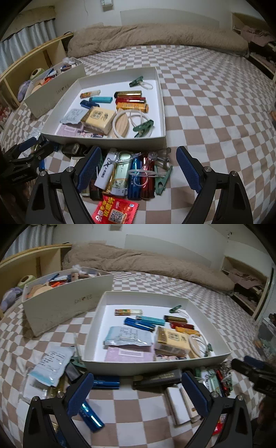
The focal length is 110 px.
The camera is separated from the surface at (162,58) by 0.508 meters.
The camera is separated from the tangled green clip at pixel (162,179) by 0.144 meters.
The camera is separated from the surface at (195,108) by 0.243 meters.
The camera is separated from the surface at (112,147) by 0.183 meters.
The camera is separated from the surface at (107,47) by 0.753 meters.
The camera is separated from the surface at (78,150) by 0.172 meters.
